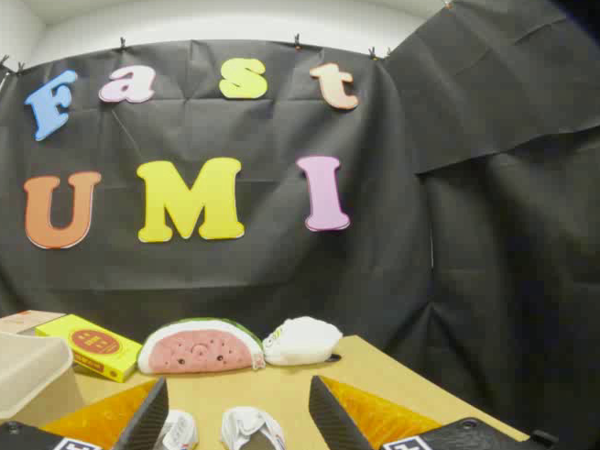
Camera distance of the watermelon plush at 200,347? 57.0 cm or so.
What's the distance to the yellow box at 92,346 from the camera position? 50.7 cm, roughly.
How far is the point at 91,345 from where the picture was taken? I'd estimate 50.9 cm.
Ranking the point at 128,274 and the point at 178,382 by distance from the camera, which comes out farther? I'd go with the point at 128,274.
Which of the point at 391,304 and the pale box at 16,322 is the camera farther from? Probably the point at 391,304.
